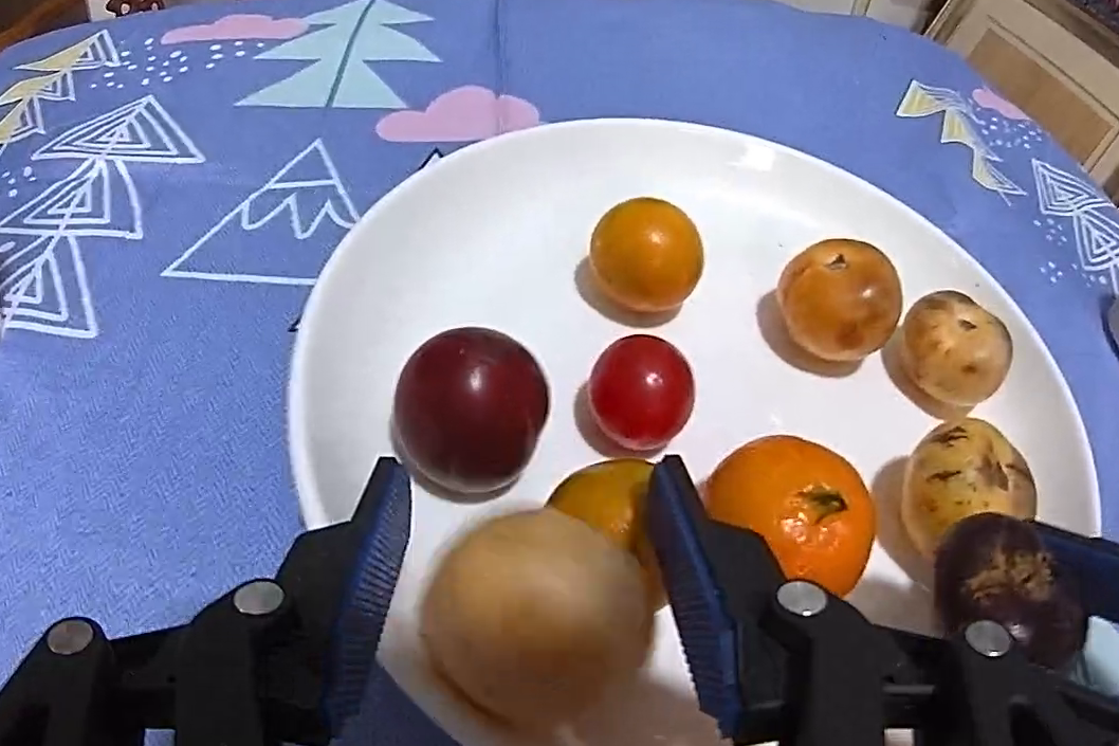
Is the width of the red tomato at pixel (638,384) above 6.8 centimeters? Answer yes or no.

No.

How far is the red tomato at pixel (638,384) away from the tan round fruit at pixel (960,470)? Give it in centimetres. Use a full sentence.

A string stretched from the red tomato at pixel (638,384) to the tan round fruit at pixel (960,470) would measure 9.2 centimeters.

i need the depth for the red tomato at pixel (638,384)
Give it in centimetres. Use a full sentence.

The depth of the red tomato at pixel (638,384) is 16.5 centimeters.

